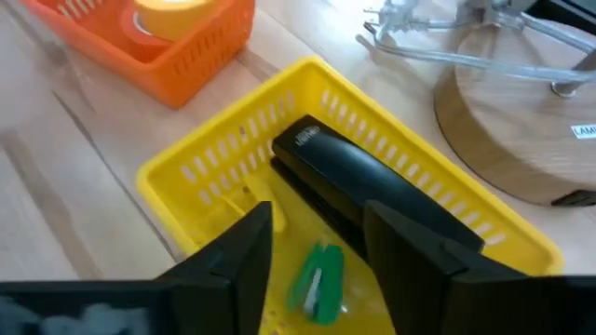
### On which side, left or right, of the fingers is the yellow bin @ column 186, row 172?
I'd say left.

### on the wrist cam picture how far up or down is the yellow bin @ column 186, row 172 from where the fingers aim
Approximately 0.2 cm up.

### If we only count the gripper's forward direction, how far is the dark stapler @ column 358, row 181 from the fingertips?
Close to 4.1 cm.

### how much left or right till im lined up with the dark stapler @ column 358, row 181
It's 2.1 cm to the right.

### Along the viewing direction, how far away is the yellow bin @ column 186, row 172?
Its depth is about 14.6 cm.

